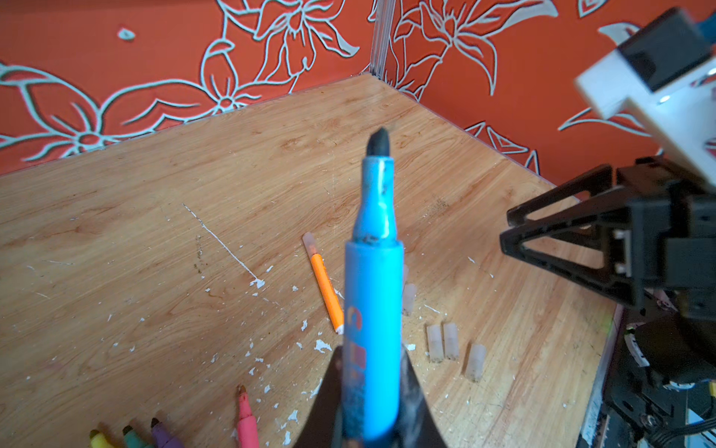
pixel (177, 357)-to-pixel (496, 317) depth gap (m): 0.071
pixel (126, 71) z-depth (m): 0.413
measured depth of pixel (400, 24) (m): 0.689
pixel (584, 333) depth estimate (m): 0.327
distance between pixel (114, 64) and pixel (126, 71) (m): 0.015
nearest pick (pixel (489, 406), pixel (114, 64)): pixel (489, 406)
distance between pixel (400, 24) and pixel (584, 333) (m): 0.751
